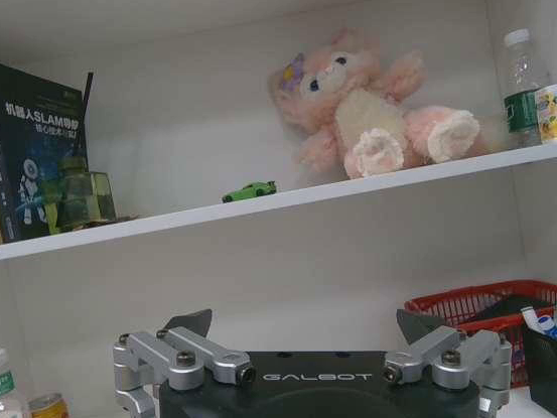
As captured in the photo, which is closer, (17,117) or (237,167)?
(17,117)

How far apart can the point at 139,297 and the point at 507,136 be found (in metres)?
0.699

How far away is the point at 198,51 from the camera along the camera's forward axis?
73.4cm

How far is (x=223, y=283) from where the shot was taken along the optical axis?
2.416ft

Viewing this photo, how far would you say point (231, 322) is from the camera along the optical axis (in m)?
0.737

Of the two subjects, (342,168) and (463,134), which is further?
(342,168)

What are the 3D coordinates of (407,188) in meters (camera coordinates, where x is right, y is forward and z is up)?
(0.238, 0.730, 0.037)

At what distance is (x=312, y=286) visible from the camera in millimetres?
734

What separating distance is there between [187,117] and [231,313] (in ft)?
1.222

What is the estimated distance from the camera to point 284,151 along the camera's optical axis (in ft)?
2.405

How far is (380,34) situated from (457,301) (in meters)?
0.511

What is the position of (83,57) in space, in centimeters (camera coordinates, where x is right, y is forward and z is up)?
(-35.6, 73.6, 27.6)

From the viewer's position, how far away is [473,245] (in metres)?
0.729

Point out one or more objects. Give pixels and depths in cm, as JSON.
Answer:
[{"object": "pink plush toy", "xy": [364, 111], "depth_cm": 62.1}]

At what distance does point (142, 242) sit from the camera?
29.05 inches

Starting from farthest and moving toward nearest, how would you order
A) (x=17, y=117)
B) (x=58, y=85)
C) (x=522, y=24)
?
(x=58, y=85), (x=522, y=24), (x=17, y=117)

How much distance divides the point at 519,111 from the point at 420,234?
0.257 meters

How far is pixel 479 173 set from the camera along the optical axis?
72.8cm
